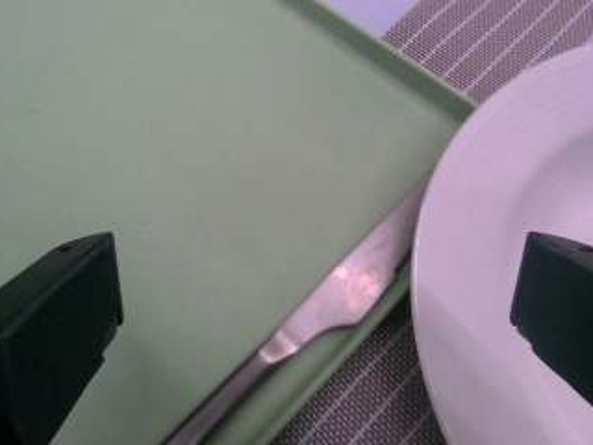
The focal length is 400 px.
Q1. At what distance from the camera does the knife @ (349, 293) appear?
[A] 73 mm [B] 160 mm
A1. B

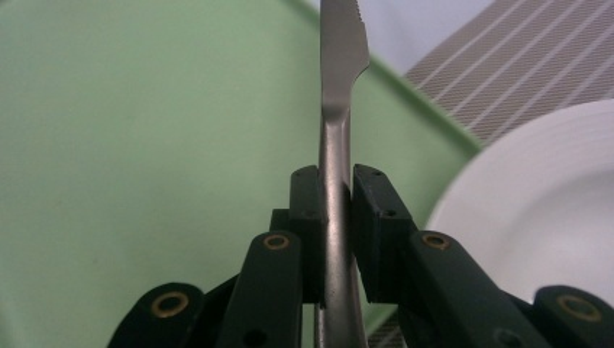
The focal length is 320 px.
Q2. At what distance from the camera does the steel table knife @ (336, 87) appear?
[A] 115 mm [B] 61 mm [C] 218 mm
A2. A

